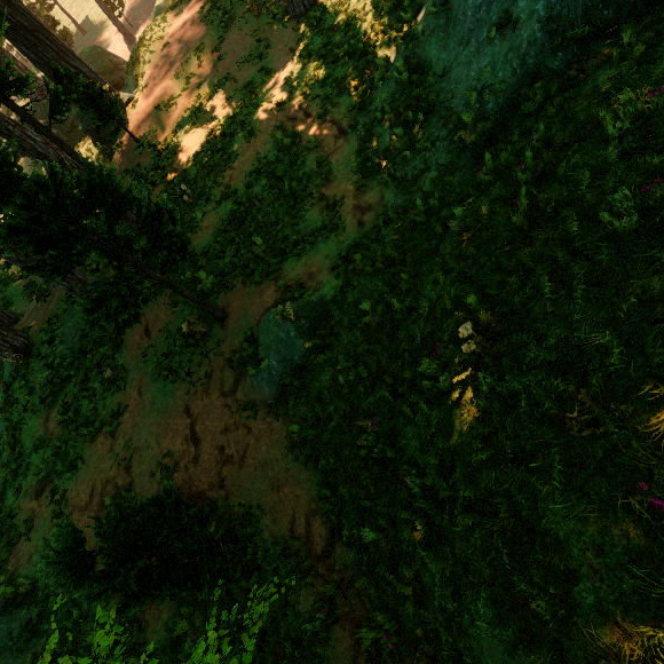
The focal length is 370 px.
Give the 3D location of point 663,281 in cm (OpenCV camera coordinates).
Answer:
(264, -40, 284)

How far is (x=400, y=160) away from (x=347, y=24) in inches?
290

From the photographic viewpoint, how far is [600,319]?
3.26 meters

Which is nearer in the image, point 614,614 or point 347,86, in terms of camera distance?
point 614,614

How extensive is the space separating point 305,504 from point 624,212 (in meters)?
6.69

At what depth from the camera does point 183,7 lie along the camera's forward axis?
73.7 feet

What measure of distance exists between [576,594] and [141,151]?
21.5 meters

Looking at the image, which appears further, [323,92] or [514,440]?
[323,92]

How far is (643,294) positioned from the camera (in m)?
2.89

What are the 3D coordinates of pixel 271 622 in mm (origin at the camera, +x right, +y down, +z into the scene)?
(-1066, 5194, 6537)

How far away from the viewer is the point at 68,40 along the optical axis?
33.8m

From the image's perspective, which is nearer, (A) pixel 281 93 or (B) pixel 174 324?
(B) pixel 174 324

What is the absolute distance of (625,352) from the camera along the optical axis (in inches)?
115

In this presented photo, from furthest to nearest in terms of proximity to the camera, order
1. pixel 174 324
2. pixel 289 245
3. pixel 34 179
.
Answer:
pixel 174 324 → pixel 289 245 → pixel 34 179

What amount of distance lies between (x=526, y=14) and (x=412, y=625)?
992 centimetres

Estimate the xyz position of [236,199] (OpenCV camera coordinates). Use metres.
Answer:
(-3.15, -4.38, 12.32)

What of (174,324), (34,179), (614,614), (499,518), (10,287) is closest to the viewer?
(614,614)

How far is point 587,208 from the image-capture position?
3871mm

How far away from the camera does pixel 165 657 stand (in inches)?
276

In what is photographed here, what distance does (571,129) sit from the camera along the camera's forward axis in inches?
191

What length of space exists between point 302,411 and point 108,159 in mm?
20475

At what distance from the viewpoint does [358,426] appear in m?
6.76

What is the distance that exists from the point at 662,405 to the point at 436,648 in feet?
13.9
